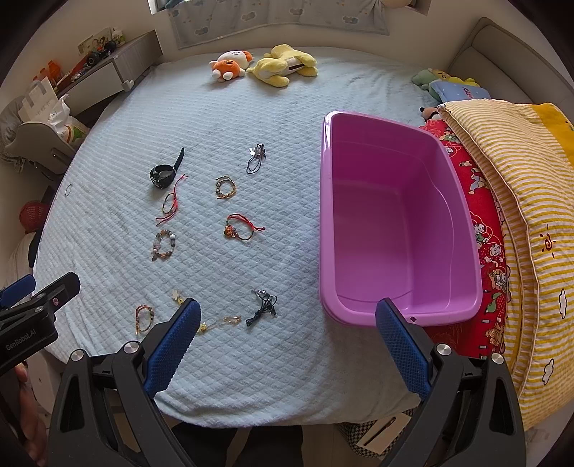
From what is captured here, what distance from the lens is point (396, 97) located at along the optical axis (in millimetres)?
659

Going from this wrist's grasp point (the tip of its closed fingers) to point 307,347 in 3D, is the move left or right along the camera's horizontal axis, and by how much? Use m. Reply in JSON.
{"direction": "right", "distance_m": 0.033}

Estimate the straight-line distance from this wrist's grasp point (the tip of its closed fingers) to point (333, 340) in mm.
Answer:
295

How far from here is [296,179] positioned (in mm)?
498

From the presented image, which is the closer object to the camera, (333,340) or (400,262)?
(333,340)

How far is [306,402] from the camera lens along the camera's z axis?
13.02 inches

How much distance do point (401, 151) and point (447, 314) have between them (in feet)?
1.099

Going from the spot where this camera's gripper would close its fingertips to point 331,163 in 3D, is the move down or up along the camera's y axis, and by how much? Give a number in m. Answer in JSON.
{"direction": "up", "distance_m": 0.151}

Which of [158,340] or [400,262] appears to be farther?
[400,262]

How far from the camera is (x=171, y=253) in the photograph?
43.2 cm

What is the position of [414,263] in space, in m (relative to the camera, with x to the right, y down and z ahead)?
(0.274, 0.038, 0.421)

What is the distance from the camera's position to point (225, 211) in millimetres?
468

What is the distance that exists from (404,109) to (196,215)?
31.63 inches

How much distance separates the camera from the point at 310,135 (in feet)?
1.815

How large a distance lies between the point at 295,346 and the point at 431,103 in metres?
1.066

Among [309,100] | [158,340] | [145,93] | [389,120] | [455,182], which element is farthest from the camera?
[145,93]

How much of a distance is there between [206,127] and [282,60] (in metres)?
0.369

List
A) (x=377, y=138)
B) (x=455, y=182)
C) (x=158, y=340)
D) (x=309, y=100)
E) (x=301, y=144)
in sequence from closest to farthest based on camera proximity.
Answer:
1. (x=158, y=340)
2. (x=455, y=182)
3. (x=377, y=138)
4. (x=301, y=144)
5. (x=309, y=100)

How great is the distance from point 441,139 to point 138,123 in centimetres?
96.7

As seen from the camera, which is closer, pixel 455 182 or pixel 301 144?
pixel 455 182

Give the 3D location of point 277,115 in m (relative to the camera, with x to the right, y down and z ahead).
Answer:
(-0.034, -0.390, 0.581)

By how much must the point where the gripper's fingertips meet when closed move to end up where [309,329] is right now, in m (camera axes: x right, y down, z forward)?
(0.038, 0.117, 0.255)

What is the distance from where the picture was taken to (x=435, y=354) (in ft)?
0.220

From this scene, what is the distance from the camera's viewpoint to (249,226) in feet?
1.497

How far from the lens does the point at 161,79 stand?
0.717m

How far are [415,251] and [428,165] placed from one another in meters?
0.188

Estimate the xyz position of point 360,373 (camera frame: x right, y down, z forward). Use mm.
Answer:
(137, 242, 351)
